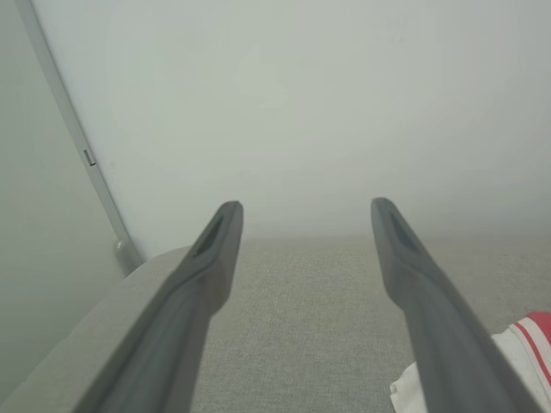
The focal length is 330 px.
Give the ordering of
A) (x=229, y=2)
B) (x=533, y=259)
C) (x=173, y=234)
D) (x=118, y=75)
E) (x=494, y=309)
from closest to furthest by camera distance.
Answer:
(x=494, y=309)
(x=533, y=259)
(x=229, y=2)
(x=118, y=75)
(x=173, y=234)

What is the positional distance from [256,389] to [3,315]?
0.56 m

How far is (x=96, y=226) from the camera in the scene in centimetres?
79.4

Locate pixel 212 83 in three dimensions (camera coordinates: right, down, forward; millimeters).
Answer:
(-118, -233, 622)

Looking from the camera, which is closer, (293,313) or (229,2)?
(293,313)

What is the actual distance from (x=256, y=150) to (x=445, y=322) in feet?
2.02

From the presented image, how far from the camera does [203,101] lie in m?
0.64

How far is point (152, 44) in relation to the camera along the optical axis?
62.0 centimetres

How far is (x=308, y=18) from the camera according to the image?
516 mm

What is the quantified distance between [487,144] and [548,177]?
0.424 ft

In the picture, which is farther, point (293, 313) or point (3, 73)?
point (3, 73)

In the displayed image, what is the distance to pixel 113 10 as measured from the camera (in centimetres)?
61.3

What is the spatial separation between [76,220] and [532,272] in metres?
0.82

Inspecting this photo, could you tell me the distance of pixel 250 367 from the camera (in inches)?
11.70

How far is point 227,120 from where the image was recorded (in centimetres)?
64.8

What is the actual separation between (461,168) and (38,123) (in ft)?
2.63

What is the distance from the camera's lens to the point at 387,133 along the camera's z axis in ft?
1.84

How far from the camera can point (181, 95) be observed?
652 millimetres

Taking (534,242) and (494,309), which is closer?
(494,309)

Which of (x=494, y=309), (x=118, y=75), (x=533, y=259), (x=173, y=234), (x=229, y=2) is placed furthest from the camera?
(x=173, y=234)

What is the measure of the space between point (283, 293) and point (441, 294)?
0.32 metres

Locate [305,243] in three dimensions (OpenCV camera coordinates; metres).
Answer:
(0.045, 0.054, 0.481)

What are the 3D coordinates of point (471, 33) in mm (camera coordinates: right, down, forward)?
(305, -271, 448)
